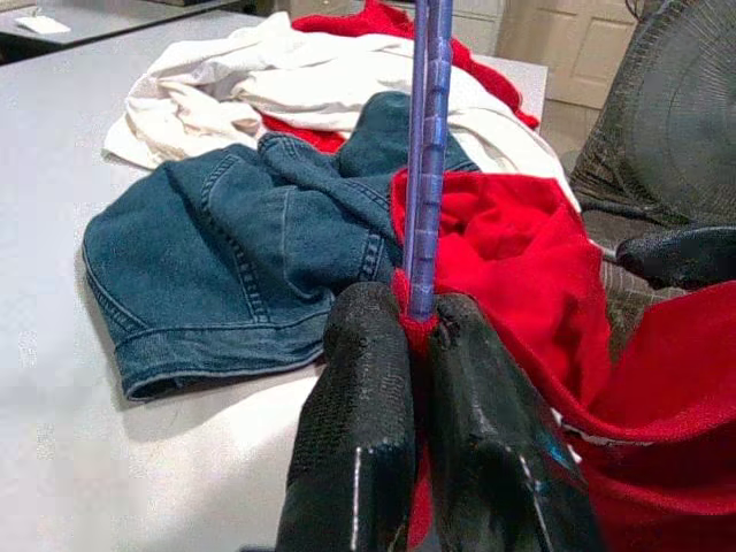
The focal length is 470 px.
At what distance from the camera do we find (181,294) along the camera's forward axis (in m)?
0.26

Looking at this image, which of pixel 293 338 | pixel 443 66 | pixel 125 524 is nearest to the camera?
pixel 443 66

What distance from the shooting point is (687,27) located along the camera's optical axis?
745 mm

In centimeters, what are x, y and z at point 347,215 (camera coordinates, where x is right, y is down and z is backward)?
(-1.6, -4.0, -29.0)

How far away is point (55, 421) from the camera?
0.22 m

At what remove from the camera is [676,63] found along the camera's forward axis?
0.77m

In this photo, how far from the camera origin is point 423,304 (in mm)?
81

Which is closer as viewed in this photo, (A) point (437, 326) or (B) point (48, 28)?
(A) point (437, 326)

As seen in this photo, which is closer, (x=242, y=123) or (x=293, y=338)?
(x=293, y=338)

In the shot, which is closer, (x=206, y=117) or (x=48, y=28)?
(x=206, y=117)

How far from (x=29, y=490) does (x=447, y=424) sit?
0.710 feet

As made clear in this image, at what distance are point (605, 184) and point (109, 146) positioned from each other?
0.93m

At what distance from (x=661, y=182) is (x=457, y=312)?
3.268 ft

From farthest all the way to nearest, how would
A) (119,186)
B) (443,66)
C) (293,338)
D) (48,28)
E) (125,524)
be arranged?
(48,28) → (119,186) → (293,338) → (125,524) → (443,66)

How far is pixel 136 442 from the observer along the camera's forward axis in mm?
214

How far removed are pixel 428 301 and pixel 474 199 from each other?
23.9 cm

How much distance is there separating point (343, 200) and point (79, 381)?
6.86 inches

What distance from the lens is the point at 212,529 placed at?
18.9cm

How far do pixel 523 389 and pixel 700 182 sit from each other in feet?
3.31

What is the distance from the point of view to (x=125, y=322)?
0.809 feet

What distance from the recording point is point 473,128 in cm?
42.4

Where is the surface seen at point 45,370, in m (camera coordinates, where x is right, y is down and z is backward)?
(-0.170, 0.047, -0.239)

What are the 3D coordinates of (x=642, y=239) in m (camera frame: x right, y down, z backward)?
(0.155, -0.023, -0.267)
